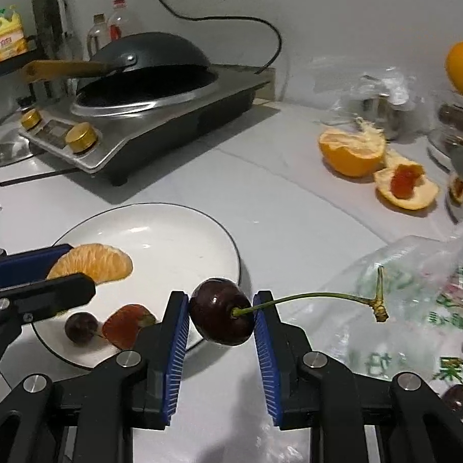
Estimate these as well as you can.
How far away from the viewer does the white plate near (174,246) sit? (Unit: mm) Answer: 301 millimeters
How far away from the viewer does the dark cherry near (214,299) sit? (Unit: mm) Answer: 112 millimeters
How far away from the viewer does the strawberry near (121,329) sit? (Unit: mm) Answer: 202 millimeters
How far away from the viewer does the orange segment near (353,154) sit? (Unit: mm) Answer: 360 millimeters
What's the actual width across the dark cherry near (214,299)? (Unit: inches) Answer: 1.1 inches
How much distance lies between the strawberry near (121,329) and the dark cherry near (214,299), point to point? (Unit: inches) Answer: 4.8 inches
